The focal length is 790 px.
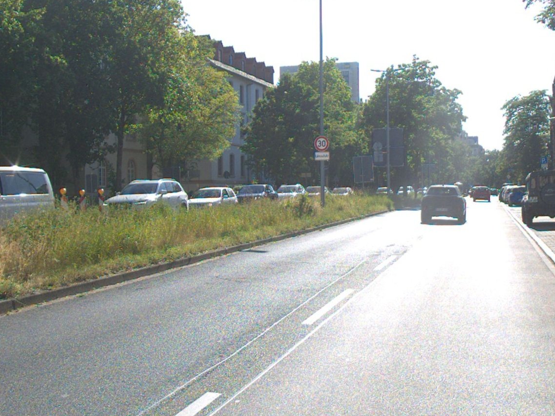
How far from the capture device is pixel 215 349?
24.4 ft

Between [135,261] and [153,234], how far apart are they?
1169 mm

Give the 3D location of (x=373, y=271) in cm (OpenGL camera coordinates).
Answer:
(172, -108, -1410)

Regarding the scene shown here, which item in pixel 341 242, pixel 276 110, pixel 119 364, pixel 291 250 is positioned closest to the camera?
pixel 119 364

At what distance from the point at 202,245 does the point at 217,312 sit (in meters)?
7.22

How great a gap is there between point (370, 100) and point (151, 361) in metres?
59.0

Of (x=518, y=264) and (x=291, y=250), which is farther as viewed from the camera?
(x=291, y=250)

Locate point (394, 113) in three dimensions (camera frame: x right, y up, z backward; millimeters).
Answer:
(9591, 7412, -64055)

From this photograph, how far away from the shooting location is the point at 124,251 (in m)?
13.9

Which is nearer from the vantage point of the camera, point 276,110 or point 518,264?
point 518,264

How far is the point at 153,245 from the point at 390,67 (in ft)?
177

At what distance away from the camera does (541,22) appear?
55.2 feet

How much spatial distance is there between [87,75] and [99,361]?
3732 cm

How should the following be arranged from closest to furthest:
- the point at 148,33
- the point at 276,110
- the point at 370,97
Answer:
the point at 148,33, the point at 370,97, the point at 276,110

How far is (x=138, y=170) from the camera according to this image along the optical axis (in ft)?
218

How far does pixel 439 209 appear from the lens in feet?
104

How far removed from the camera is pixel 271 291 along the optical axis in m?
11.5

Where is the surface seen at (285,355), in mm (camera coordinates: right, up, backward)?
(71, -1289, -7307)

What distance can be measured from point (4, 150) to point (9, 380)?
4839 cm

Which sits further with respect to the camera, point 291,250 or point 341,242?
point 341,242

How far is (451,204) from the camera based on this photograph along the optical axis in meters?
31.9

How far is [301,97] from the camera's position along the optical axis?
77064 millimetres

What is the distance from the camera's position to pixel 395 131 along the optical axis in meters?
59.1
